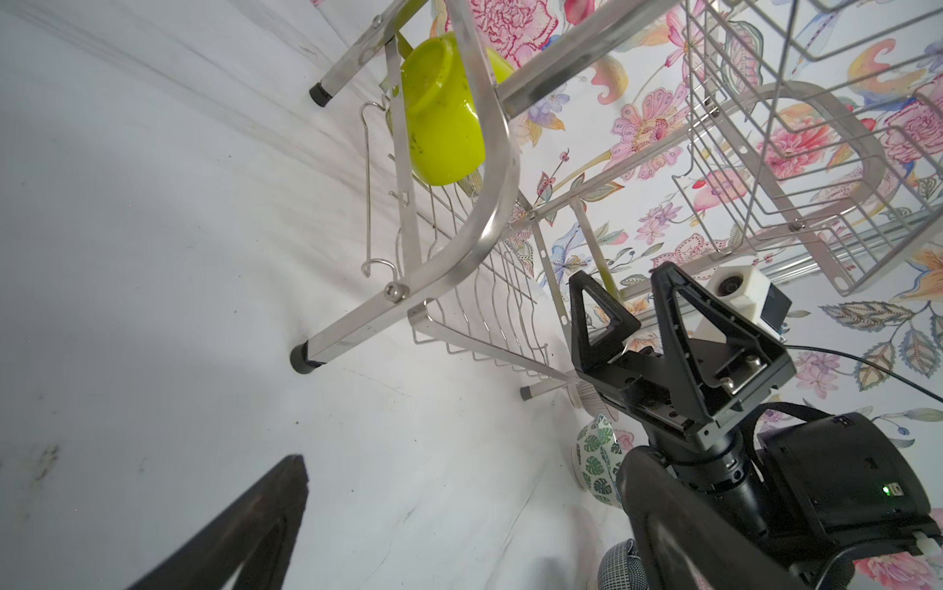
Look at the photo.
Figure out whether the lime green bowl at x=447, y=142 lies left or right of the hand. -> left
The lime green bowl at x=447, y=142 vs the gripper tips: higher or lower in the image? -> higher
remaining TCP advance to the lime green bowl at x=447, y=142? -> approx. 19.7 cm
